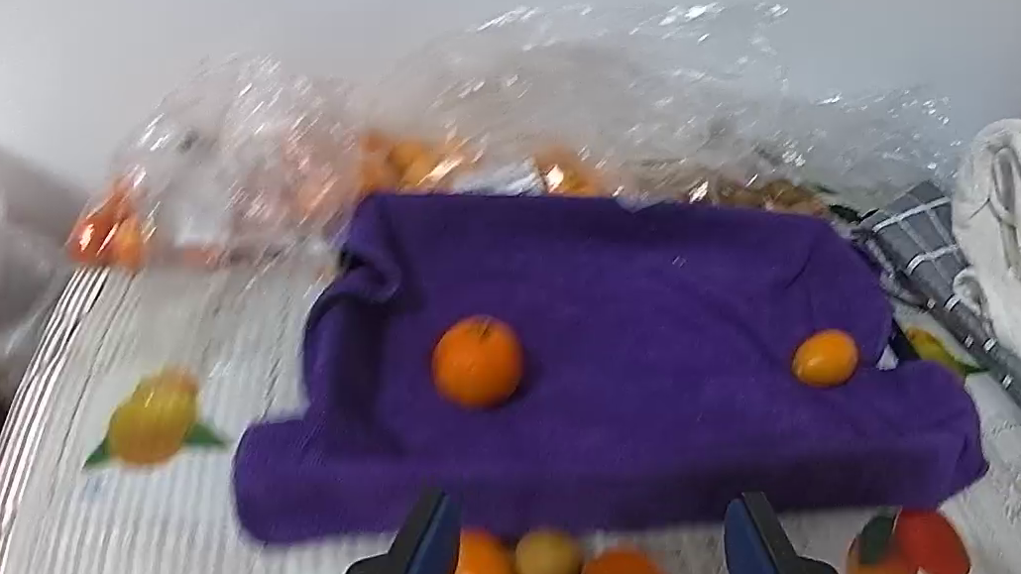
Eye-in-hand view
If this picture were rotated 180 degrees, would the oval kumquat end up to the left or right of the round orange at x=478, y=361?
left
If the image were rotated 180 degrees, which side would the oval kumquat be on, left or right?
left
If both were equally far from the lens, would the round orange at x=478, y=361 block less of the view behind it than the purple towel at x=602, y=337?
yes
